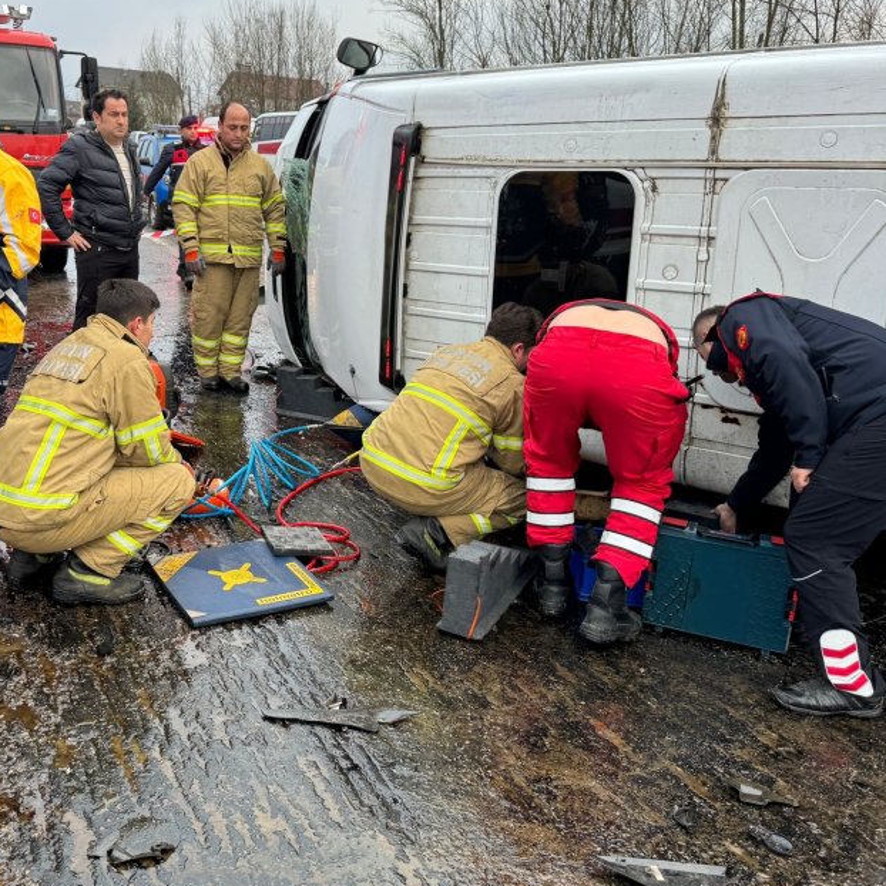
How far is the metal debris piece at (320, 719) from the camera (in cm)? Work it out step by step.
Edges: (263, 711), (377, 724)
True size ≈ 35.5 cm
Apparent size = √((377 - 263)² + (724 - 711)²) = 115 px
Focal length ≈ 970 px
Distance from the camera = focal length · true size / apparent size = 970 · 35.5 / 115 = 299.4 cm
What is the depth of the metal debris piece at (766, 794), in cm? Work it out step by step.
Edges: (731, 792), (794, 800)
True size ≈ 17.3 cm
Apparent size = √((794 - 731)² + (800 - 792)²) = 64 px
Distance from the camera = focal length · true size / apparent size = 970 · 17.3 / 64 = 262.2 cm
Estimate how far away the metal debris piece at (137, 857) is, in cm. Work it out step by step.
Edges: (106, 859), (174, 851)
True size ≈ 16.9 cm
Apparent size = √((174 - 106)² + (859 - 851)²) = 68 px
Distance from the camera = focal length · true size / apparent size = 970 · 16.9 / 68 = 241.1 cm
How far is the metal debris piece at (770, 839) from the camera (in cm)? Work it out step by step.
Edges: (748, 830), (793, 851)
True size ≈ 12.8 cm
Apparent size = √((793 - 748)² + (851 - 830)²) = 50 px
Distance from the camera = focal length · true size / apparent size = 970 · 12.8 / 50 = 248.3 cm
